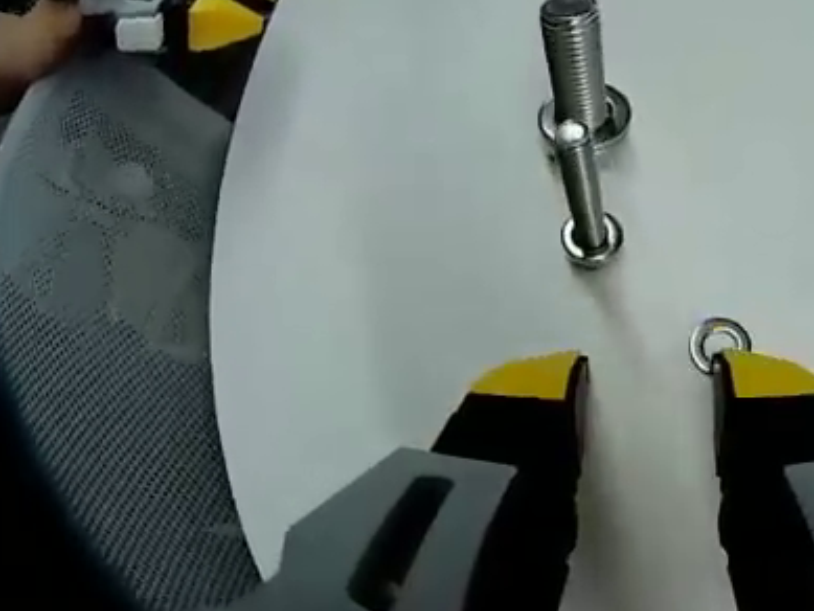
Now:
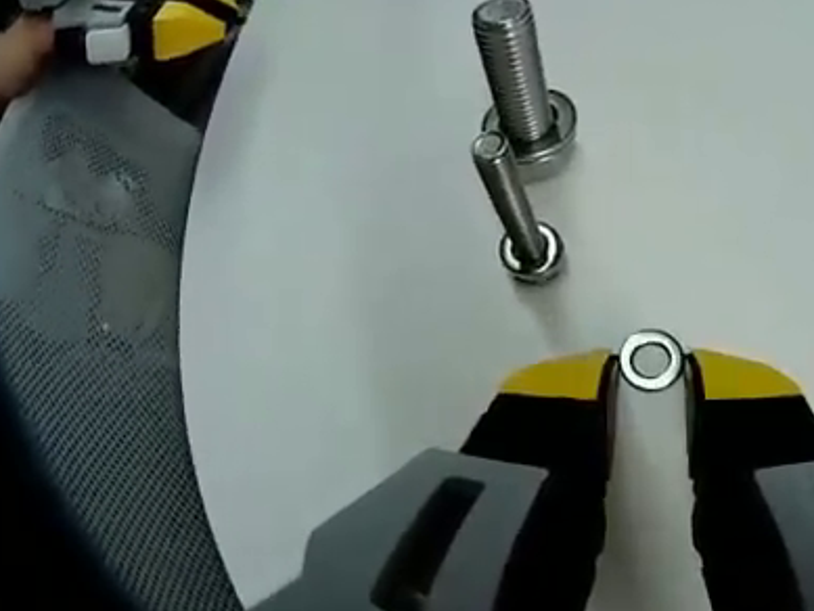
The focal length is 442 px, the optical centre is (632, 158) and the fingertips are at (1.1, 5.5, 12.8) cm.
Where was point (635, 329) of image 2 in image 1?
[702, 318]
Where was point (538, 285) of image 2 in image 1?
[597, 271]
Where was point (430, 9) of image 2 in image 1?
[464, 5]
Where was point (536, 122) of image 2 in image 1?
[594, 116]
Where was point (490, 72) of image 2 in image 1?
[553, 65]
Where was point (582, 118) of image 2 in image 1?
[633, 113]
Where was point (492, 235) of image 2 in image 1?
[551, 223]
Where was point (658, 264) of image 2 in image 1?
[709, 253]
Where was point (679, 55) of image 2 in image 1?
[720, 55]
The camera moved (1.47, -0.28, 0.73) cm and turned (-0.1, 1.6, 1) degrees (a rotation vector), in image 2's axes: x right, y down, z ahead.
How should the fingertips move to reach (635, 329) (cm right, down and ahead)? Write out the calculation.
In image 1: (702, 318)
Lens distortion: too large to triangulate
Estimated depth ≈ 12.7 cm
Right of the camera ≈ 0.1 cm
Down from the camera ≈ 5.2 cm
Offset = (right, down, depth) - fingertips = (0.1, 5.2, 12.7) - (1.1, 5.5, 12.8) = (-1.0, -0.3, -0.1) cm
Between the fingers? yes
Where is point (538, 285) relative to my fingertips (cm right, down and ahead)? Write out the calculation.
In image 1: (597, 271)
Lens distortion: small
With the camera's turn undone = (597, 271) rotated by (0.1, -1.6, -1) degrees = (587, 271)
Shift in x = 587 - 538 = 49 px
Pixels from centre = 587 - 632 = -45 px
Depth = (focal length × move right - pixels from centre × move ahead) / shift = (442 × 1.47 - (-45) × 0.73) / 49 = (649.74 - (-32.85)) / 49 = 682.59 / 49 = 13.9 cm
Right of the camera ≈ -3.1 cm
Down from the camera ≈ 4.2 cm
Offset = (right, down, depth) - fingertips = (-3.1, 4.2, 13.9) - (1.1, 5.5, 12.8) = (-4.2, -1.3, 1.1) cm
Between the fingers? maybe
